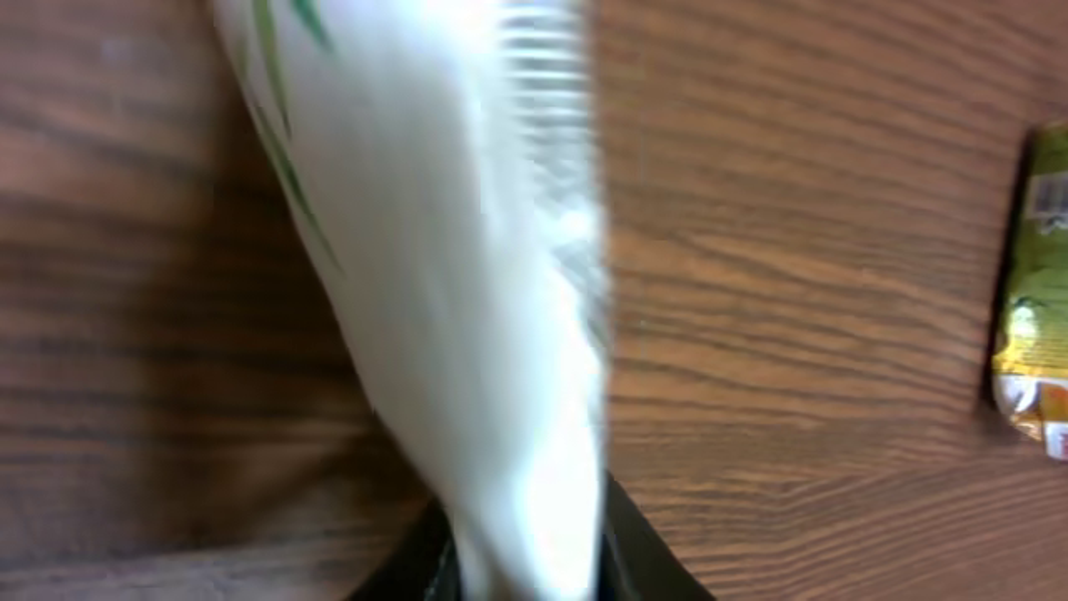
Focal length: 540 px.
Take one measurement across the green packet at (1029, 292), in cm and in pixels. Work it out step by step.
Actual span: about 12.3 cm
Endpoints: (1029, 159), (1029, 434)
Span in pixels = 434 - 159 = 275 px
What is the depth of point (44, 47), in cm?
8.3
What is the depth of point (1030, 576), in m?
0.26
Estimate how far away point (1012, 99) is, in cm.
23.2
